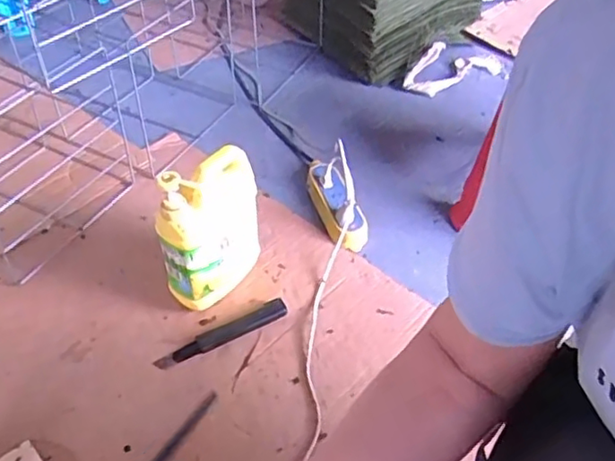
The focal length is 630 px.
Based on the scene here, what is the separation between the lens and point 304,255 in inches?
39.01

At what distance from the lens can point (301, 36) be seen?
1.417 m

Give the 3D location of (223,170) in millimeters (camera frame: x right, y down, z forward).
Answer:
(-107, -76, 806)

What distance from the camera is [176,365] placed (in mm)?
853

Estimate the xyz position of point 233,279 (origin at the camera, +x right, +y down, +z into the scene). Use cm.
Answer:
(-10.5, 6.9, 89.1)

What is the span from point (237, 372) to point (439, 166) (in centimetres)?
54.6

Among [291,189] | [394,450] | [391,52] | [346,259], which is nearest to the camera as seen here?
[394,450]

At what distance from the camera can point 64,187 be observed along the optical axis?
3.648 feet

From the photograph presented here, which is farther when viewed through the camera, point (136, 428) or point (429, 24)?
point (429, 24)

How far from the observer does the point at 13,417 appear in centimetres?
78.9

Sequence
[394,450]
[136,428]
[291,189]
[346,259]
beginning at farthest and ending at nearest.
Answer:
[291,189]
[346,259]
[136,428]
[394,450]

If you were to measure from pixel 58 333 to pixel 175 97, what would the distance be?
0.583 meters

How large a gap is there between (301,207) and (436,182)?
0.248m

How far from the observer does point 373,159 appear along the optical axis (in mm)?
1165

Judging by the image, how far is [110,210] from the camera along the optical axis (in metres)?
1.030

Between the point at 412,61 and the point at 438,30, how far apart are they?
8.5 cm

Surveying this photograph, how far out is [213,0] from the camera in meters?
1.451

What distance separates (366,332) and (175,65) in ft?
2.489

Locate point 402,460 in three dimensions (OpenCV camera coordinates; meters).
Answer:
(0.064, 0.153, 0.418)

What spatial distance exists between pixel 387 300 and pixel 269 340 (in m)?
0.186

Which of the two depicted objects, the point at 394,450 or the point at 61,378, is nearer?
the point at 394,450

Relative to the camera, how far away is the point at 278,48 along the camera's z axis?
1.419m

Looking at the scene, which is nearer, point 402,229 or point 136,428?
point 136,428
